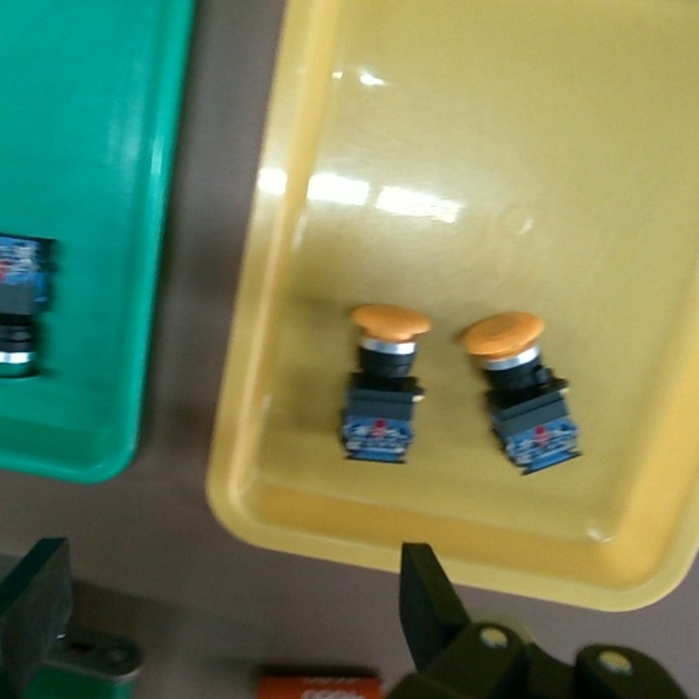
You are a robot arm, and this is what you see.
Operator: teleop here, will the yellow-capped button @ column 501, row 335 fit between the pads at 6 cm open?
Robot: yes
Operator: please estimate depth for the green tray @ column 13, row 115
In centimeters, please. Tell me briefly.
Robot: Looks like 28.9 cm.
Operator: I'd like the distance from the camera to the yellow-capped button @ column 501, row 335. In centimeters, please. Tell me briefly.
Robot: Around 28.3 cm.
